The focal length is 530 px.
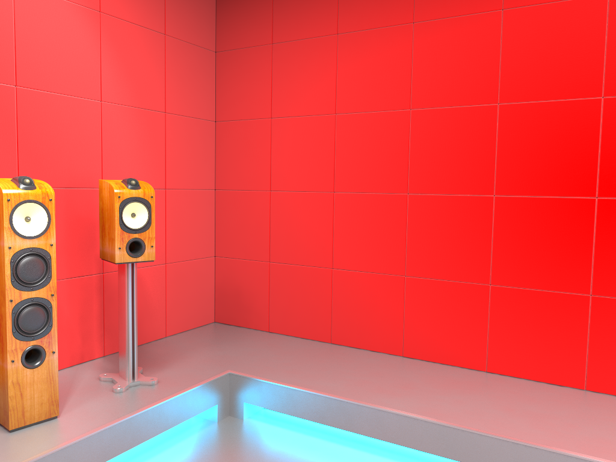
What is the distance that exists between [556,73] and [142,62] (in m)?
2.38

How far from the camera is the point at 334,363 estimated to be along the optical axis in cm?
314

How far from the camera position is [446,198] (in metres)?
3.09

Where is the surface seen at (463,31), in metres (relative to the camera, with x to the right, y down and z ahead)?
(0.87, -1.12, 2.98)

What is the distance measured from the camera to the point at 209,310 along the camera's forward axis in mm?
3984

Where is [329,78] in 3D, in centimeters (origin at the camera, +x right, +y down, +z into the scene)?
(14, -98, 342)

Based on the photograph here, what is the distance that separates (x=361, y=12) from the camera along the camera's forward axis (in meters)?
3.29

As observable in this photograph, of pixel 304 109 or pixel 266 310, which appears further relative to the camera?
pixel 266 310

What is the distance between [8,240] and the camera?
2129 millimetres

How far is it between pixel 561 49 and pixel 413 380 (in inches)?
74.4

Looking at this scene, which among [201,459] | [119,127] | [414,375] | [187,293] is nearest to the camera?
[201,459]

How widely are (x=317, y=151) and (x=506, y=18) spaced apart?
52.8 inches

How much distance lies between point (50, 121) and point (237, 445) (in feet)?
6.32

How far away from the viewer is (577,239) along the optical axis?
2750 mm

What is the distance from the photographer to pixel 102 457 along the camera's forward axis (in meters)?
2.25

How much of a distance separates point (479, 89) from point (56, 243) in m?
2.46

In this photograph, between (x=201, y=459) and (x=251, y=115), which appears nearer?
(x=201, y=459)

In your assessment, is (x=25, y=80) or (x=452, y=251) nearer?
(x=25, y=80)

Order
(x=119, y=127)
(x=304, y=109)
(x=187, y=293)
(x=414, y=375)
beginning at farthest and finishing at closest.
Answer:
1. (x=187, y=293)
2. (x=304, y=109)
3. (x=119, y=127)
4. (x=414, y=375)

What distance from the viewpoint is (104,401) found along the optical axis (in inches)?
99.3

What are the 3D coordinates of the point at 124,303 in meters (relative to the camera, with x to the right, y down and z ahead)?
(-0.93, 0.37, 2.70)

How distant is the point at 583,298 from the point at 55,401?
2585 millimetres

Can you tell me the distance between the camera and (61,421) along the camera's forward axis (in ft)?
7.54
